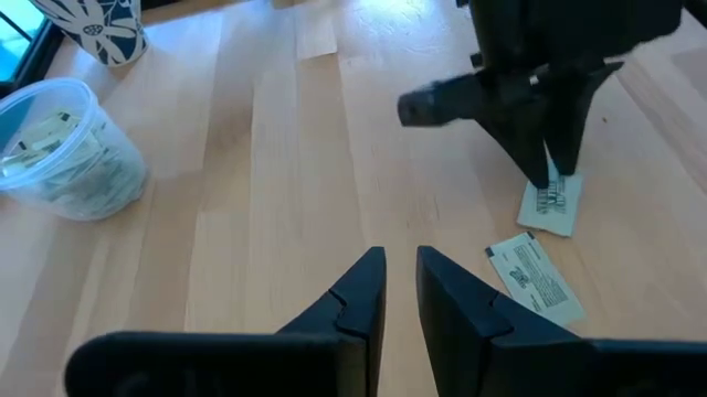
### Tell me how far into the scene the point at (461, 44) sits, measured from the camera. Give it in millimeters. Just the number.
356

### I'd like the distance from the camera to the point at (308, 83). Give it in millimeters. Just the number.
367

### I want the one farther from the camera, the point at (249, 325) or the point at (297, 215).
point at (297, 215)

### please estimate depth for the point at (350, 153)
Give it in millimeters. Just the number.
311

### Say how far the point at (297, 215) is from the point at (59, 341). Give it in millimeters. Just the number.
203

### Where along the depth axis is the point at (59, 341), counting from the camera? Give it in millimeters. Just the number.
268

